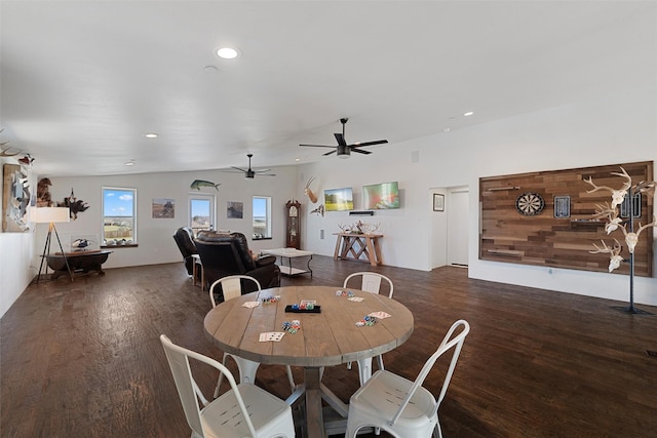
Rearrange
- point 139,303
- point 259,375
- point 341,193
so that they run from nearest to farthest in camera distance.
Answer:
point 259,375, point 139,303, point 341,193

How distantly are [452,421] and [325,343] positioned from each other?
1166 millimetres

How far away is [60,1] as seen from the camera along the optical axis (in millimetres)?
1570

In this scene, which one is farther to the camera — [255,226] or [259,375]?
[255,226]

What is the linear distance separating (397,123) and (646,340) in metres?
4.12

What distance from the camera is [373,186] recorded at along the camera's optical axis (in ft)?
26.8

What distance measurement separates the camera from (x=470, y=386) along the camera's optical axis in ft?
7.45

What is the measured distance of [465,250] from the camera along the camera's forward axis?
786 centimetres

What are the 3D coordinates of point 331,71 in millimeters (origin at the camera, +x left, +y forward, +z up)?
(-25, 2889, 1432)

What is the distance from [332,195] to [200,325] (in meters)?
6.35

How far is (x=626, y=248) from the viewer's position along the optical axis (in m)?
4.40

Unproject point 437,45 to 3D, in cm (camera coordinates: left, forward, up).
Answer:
(-96, 262, 152)

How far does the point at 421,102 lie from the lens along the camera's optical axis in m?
4.11

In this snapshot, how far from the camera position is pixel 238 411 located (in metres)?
1.41

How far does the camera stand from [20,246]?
4840 mm

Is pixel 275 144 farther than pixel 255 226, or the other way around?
pixel 255 226

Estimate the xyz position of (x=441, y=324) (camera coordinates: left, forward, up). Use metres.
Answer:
(-1.35, 3.55, -1.26)

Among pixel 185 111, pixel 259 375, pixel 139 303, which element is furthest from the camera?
pixel 139 303

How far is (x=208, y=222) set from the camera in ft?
30.1

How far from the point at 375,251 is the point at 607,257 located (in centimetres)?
457

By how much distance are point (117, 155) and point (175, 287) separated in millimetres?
2449

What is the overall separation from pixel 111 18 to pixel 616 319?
579cm
